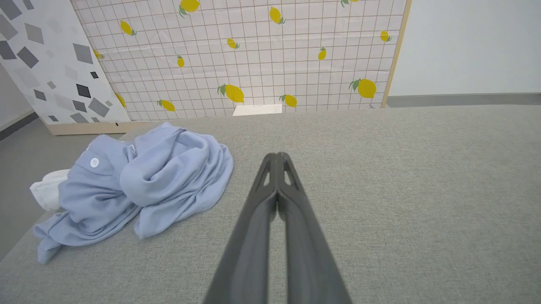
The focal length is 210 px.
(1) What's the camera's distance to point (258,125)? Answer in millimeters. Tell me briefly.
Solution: Point (258,125) sits about 410 millimetres away.
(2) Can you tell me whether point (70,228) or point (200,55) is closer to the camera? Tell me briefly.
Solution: It's point (70,228).
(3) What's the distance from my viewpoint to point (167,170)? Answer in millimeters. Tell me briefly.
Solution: That's 215 millimetres.
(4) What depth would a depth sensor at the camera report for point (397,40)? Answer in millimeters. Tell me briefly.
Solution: It's 771 millimetres away.
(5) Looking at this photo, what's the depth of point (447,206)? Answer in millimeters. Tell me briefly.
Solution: That's 228 millimetres.
